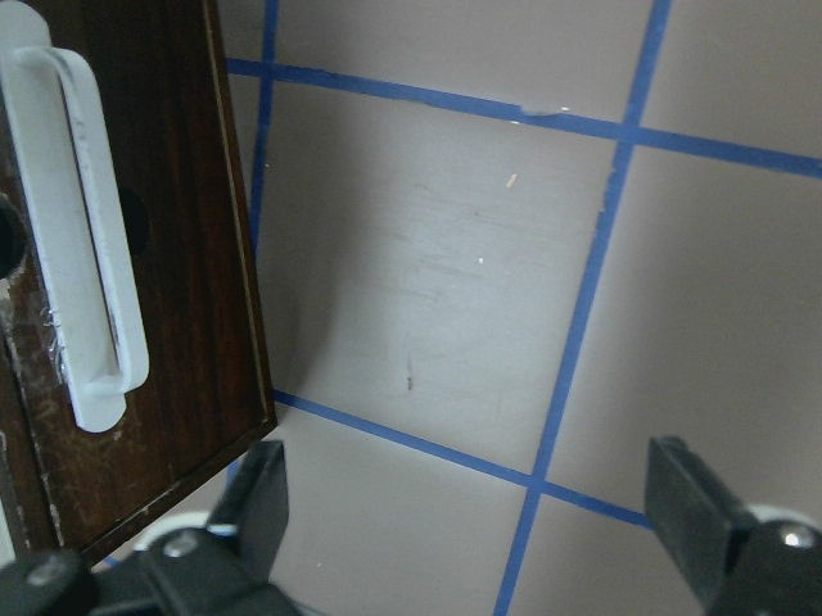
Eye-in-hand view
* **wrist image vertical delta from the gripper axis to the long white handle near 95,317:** Up: 5 mm.
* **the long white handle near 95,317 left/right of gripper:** Left.
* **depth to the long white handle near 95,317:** 291 mm.
